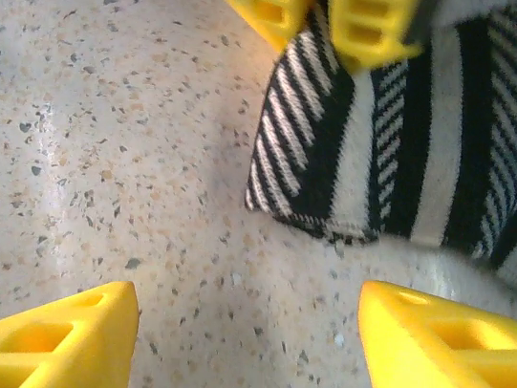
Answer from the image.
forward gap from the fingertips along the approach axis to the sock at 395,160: 45 millimeters
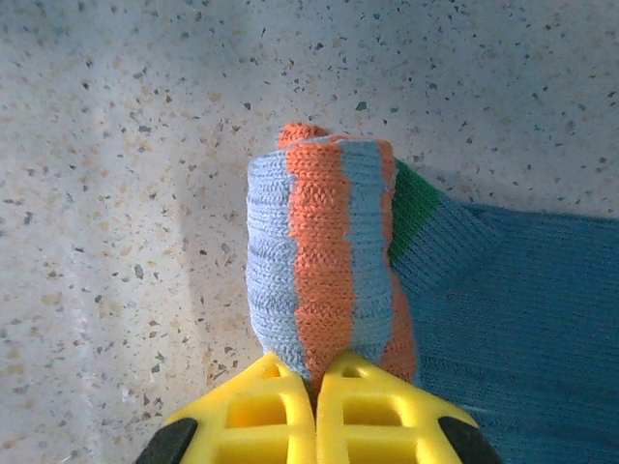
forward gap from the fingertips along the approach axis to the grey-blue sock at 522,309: 29 millimeters
